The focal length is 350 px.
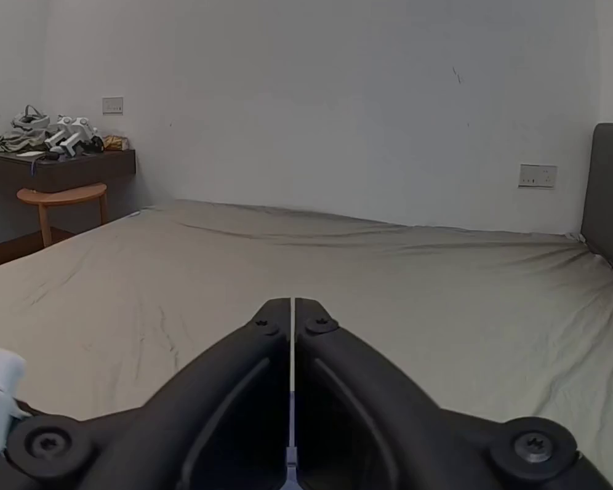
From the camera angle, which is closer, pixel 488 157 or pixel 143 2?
pixel 488 157

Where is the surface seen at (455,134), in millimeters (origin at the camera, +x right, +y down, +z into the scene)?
(617, -423, 1294)

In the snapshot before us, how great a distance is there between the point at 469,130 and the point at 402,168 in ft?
1.07

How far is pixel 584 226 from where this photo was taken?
1.20m

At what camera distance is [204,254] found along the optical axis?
1142 millimetres

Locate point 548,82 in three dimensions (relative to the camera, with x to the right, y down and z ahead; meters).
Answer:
(1.015, -0.596, 1.108)

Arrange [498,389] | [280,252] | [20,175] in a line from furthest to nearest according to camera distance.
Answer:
1. [20,175]
2. [280,252]
3. [498,389]

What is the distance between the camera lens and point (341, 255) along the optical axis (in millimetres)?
1184

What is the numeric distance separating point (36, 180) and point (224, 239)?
3.054 feet

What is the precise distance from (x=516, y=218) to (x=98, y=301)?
5.074 ft

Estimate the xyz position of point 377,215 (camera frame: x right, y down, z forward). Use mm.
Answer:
(308, -120, 1496)

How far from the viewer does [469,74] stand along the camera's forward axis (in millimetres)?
1191

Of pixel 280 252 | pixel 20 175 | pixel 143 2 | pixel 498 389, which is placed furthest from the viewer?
pixel 143 2

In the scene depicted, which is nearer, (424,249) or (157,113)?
(424,249)

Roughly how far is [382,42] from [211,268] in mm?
1088

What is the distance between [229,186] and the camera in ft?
5.36

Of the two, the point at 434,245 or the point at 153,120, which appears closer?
the point at 434,245

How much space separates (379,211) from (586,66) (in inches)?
44.41

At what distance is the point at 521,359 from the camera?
650 mm

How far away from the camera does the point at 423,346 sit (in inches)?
28.94

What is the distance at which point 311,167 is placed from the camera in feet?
4.91

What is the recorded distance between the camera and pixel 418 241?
129.6 cm

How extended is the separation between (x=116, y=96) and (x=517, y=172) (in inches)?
81.39
